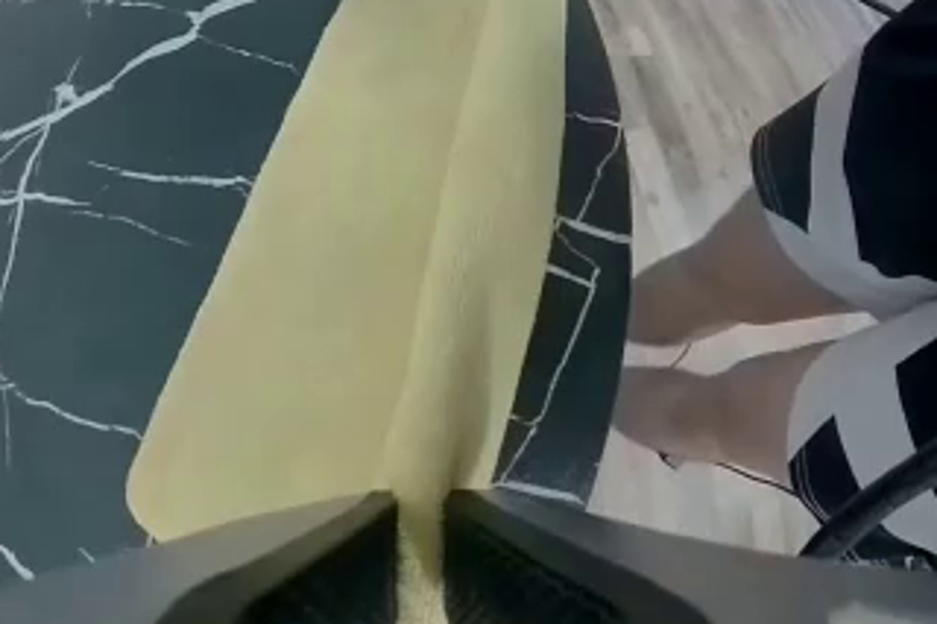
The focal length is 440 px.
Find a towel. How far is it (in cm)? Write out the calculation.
Position in the image: (402, 215)
Edges: (229, 244), (535, 311)
Size in pixels = √((535 − 229)² + (311 − 244)²) = 313 px
Real size ≈ 9.8 cm
Depth = focal length × real size ÷ size in pixels = 440 × 9.8 ÷ 313 = 13.8 cm
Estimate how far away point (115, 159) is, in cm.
13.7
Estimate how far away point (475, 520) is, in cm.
9.1
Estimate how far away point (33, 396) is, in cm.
11.8
